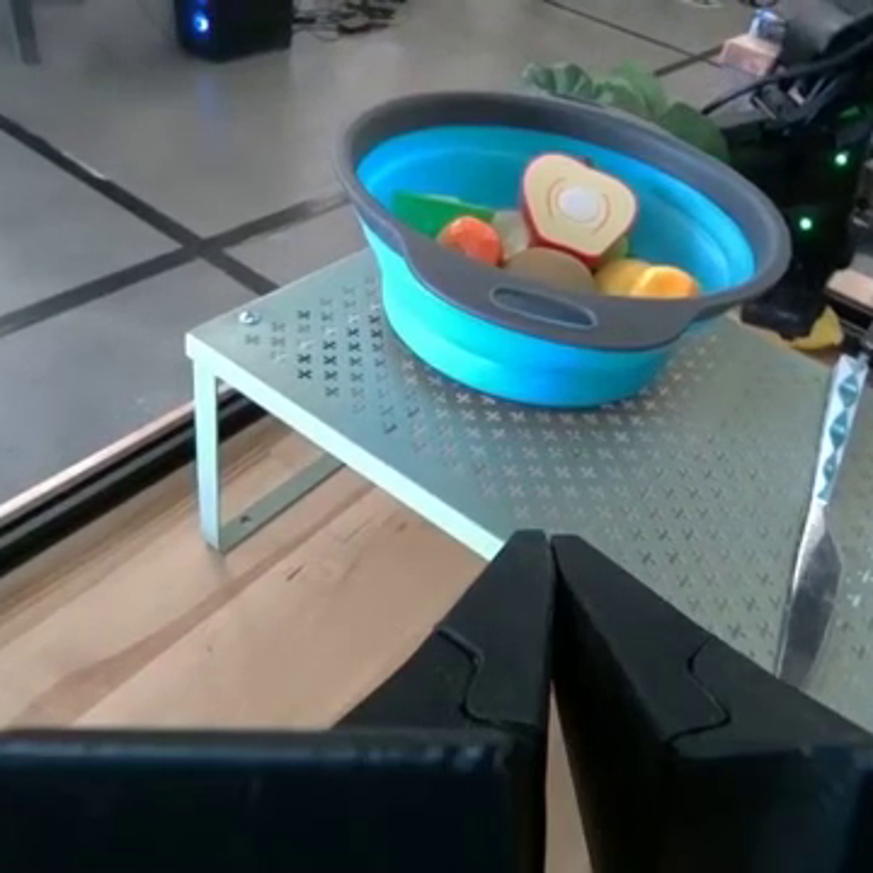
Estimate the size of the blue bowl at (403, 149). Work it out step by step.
Actual span: about 15.4 cm
Edge pixels: (363, 222), (765, 289)
Span in the image = sqrt((765 - 363)^2 + (289 - 222)^2) = 408 px
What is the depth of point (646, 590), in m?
0.086
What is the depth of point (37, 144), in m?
2.520
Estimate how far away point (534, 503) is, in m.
0.304
